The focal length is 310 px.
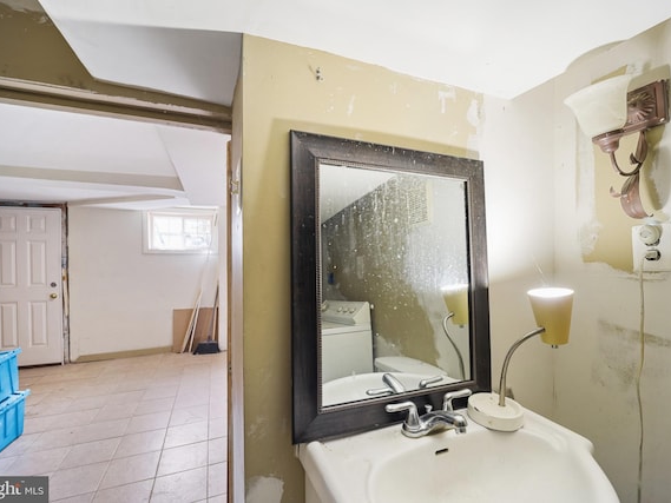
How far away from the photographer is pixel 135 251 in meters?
4.35

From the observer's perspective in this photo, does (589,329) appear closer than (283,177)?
No

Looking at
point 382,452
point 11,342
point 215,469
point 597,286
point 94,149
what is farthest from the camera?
point 11,342

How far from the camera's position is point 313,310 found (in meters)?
0.85

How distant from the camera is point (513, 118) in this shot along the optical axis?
1.18 m

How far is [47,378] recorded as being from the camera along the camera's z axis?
352 centimetres

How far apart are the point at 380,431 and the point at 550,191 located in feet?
3.66

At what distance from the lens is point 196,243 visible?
4.67 m

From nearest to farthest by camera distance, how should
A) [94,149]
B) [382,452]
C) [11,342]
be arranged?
[382,452], [94,149], [11,342]

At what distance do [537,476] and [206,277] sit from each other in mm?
4497

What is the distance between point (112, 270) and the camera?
13.9 feet

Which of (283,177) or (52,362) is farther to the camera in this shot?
(52,362)

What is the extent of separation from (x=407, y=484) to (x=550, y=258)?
999mm

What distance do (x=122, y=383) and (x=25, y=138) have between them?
2.48 meters

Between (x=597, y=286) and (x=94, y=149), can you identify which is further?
(x=94, y=149)

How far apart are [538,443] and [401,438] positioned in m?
0.39

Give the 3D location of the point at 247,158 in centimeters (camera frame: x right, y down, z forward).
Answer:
(-24, -25, 86)

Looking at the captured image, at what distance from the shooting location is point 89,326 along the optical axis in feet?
13.4

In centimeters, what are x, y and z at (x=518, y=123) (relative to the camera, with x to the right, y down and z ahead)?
(72, -50, 119)

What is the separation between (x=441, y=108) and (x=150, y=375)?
4.04 m

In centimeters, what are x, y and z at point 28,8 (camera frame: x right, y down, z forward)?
(-97, -77, 101)

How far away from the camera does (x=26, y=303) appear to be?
12.7 ft

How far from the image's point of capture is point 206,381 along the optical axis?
11.3ft
